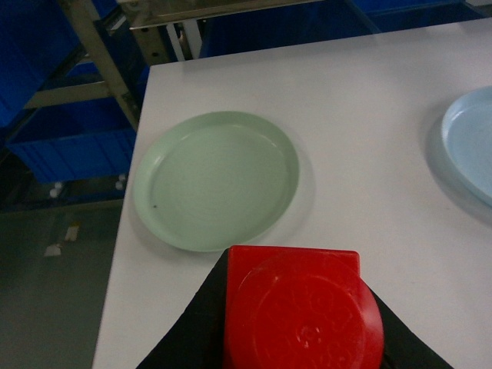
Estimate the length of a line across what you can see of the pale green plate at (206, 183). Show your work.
True span ~ 18.3 cm
Endpoints: (136, 207), (296, 154)
Apparent span = sqrt((296 - 136)**2 + (207 - 154)**2) = 169 px
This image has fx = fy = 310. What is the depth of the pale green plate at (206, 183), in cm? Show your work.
Distance from the camera = focal length * true span / apparent span = 310 * 18.3 / 169 = 33.6 cm
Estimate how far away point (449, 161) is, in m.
0.32
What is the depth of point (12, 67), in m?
0.53
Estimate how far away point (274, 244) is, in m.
0.30
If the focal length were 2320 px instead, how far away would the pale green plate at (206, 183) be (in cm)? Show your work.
Distance from the camera = focal length * true span / apparent span = 2320 * 18.3 / 169 = 251.2 cm
